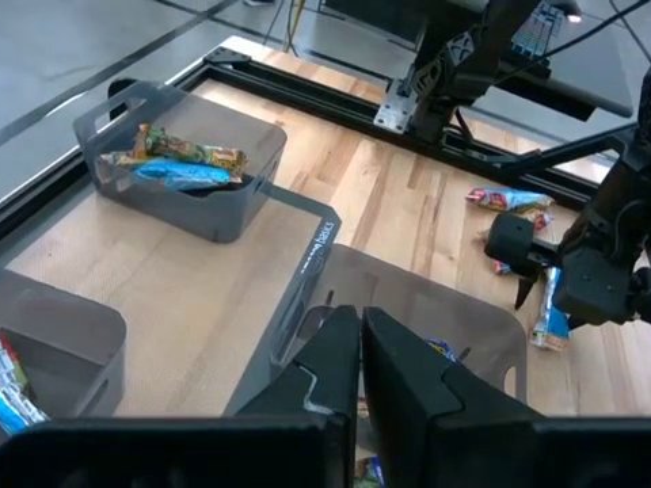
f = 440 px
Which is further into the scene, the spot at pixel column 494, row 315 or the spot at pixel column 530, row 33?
It would be the spot at pixel column 530, row 33.

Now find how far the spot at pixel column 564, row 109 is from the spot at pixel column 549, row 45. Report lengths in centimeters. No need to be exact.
It's about 14 cm.

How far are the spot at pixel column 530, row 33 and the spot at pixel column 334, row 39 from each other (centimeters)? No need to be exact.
It comes to 236 cm.

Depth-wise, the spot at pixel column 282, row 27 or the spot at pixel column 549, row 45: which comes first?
That's the spot at pixel column 549, row 45.

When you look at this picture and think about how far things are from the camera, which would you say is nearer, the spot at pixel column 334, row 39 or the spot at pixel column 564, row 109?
The spot at pixel column 564, row 109 is nearer.

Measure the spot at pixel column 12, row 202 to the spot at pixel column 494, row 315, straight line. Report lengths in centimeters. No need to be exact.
About 48 cm apart.

